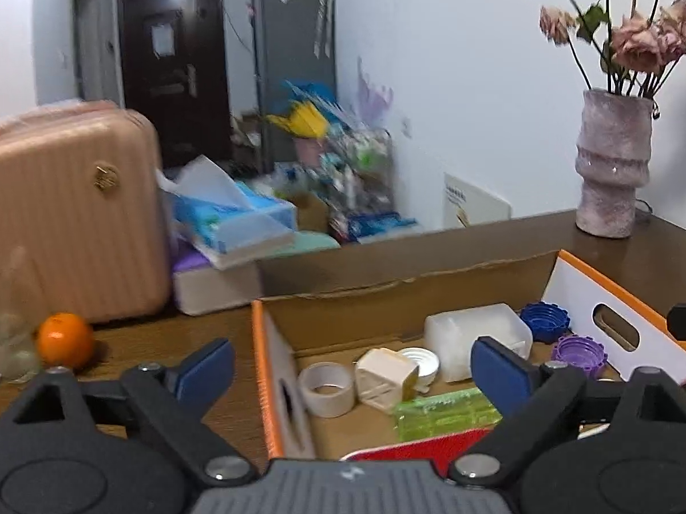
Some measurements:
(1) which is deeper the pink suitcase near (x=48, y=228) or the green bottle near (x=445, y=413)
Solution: the pink suitcase
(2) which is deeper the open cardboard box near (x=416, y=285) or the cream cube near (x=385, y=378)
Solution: the open cardboard box
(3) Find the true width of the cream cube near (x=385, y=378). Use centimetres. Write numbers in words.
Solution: five centimetres
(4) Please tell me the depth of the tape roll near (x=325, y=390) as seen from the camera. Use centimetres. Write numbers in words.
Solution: thirty-four centimetres
